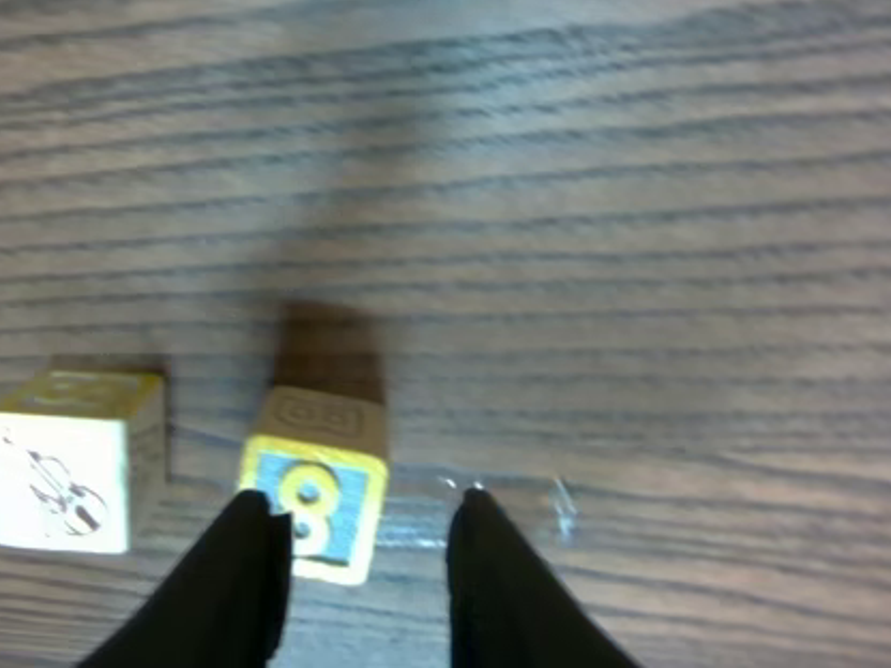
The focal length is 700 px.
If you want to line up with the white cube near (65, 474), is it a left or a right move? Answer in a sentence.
To reach the white cube near (65, 474), the hand has to go left.
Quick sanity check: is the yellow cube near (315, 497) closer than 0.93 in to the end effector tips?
no
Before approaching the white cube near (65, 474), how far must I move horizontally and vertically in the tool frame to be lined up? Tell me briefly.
Go 57 mm to the left and 26 mm down.
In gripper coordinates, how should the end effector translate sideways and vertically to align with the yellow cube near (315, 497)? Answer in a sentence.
Move the gripper 5 mm to the left and 29 mm down.
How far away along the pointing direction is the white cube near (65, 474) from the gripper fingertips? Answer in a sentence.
The fingertips would draw level with the white cube near (65, 474) after a forward move of 41 mm.
